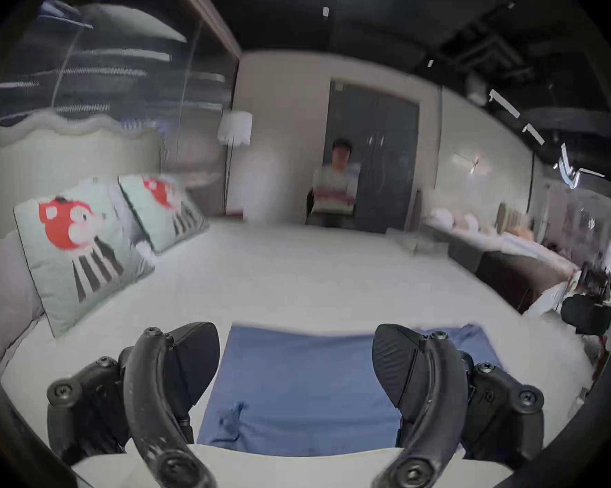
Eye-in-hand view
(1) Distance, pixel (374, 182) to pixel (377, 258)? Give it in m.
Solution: 2.120m
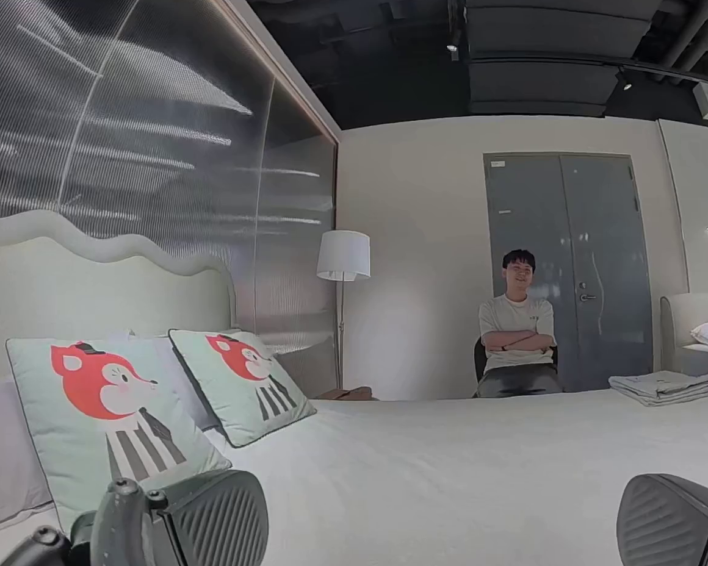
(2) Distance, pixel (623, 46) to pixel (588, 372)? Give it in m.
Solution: 2.674m
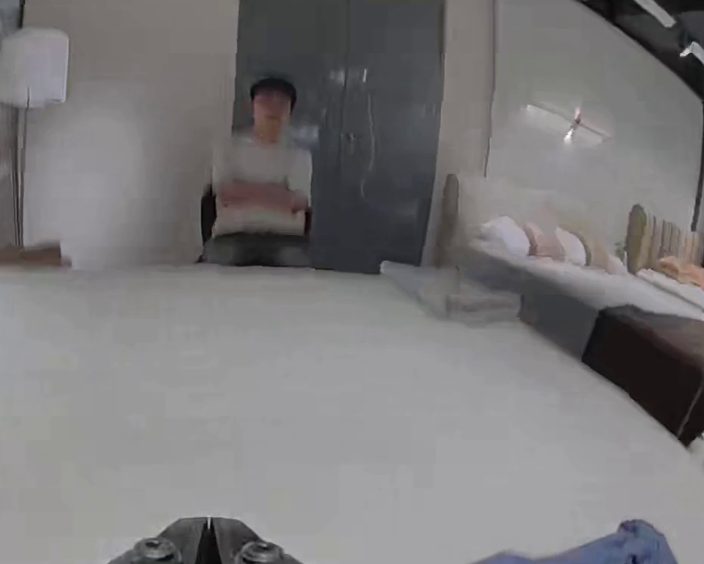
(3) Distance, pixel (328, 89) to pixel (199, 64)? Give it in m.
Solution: 0.830m
